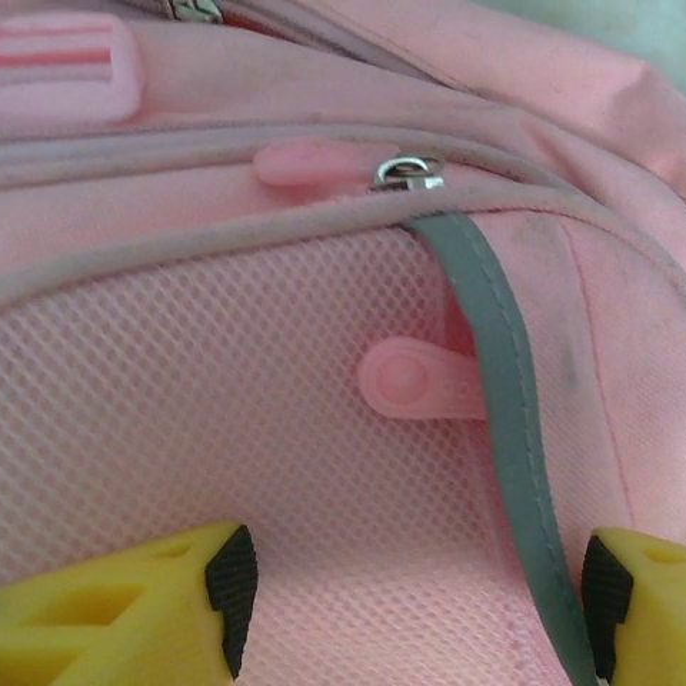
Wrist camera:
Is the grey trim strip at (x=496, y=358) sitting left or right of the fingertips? right
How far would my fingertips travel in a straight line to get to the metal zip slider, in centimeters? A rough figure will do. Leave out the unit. 7
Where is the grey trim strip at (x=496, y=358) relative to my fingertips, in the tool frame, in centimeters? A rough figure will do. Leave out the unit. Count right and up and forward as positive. (1, 3, 2)
